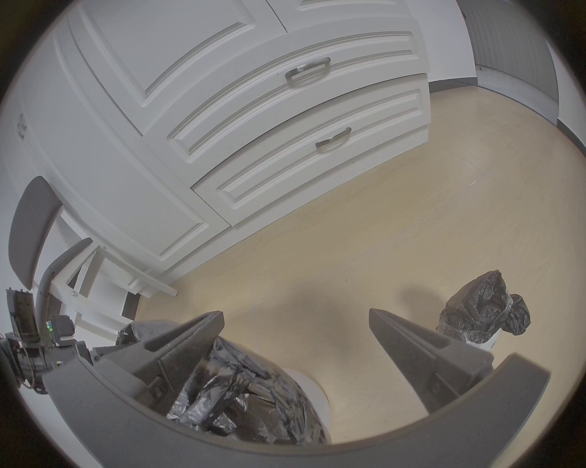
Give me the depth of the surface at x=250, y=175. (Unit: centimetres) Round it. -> Roughly 40 centimetres.
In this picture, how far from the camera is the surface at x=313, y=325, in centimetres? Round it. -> Roughly 30 centimetres.
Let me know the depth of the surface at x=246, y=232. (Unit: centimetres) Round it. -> Roughly 55 centimetres.
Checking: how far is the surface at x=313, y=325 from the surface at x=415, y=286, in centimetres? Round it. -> Roughly 22 centimetres.
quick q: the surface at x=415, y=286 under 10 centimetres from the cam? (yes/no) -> No.
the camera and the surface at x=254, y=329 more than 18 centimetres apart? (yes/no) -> Yes.
